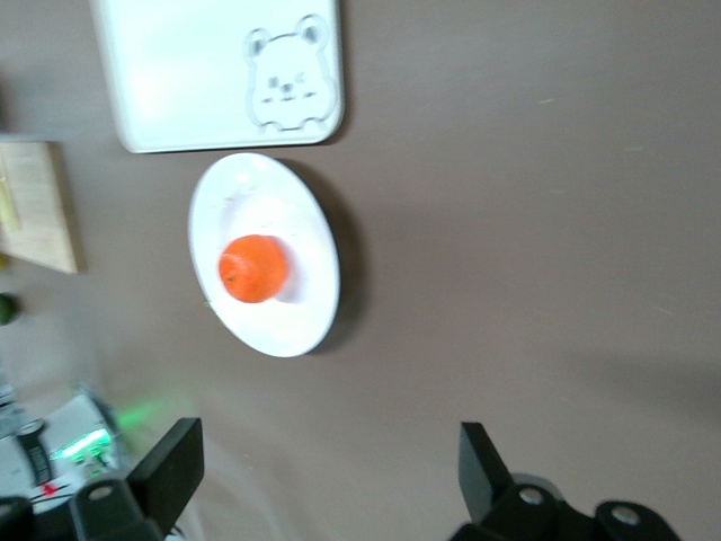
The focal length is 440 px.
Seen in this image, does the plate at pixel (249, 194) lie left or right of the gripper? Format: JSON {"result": "left"}
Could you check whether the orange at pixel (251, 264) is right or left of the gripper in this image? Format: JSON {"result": "left"}
